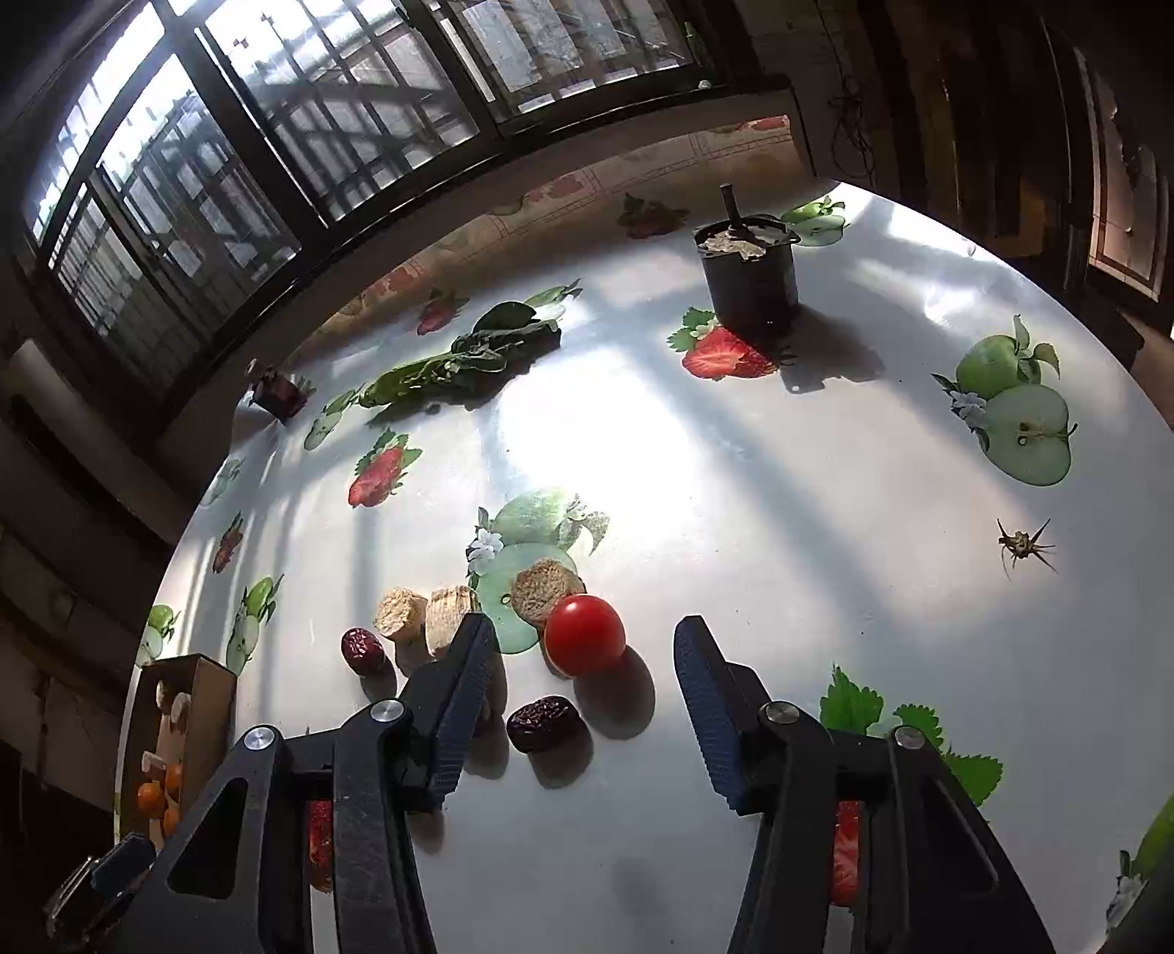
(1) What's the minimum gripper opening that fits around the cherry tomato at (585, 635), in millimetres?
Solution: 30
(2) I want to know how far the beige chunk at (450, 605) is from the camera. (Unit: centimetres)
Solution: 18.4
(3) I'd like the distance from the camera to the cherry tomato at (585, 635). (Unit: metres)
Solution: 0.150
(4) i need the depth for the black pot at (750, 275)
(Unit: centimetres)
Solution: 21.6
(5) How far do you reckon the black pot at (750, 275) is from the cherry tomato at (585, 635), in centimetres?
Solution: 20.8
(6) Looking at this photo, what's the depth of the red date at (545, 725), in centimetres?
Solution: 14.8
